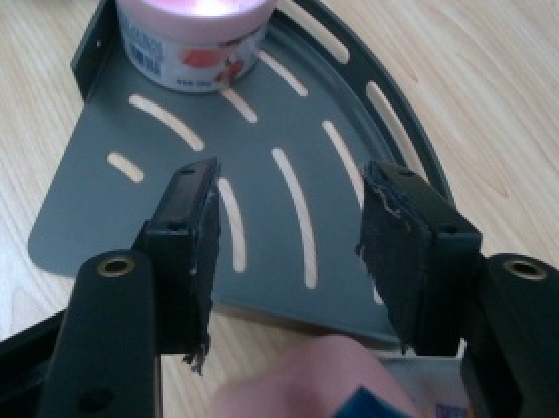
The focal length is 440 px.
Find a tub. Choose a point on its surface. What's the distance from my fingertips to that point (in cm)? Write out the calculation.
Where the fingertips would meet: pixel (283, 201), depth ~ 11.2 cm
Tub: pixel (196, 5), depth ~ 21.7 cm
Ahead = object depth - fingertip depth = 21.7 - 11.2 = 10.5 cm
Right of the fingertips ~ -3.5 cm
Down from the fingertips ~ -9.2 cm
Straight-line distance = sqrt(ahead**2 + right**2 + down**2) = sqrt(10.5**2 + (-3.5)**2 + (-9.2)**2) = 14.4 cm
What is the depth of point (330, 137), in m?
0.282
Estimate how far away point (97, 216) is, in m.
0.240
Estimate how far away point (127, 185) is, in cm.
24.9
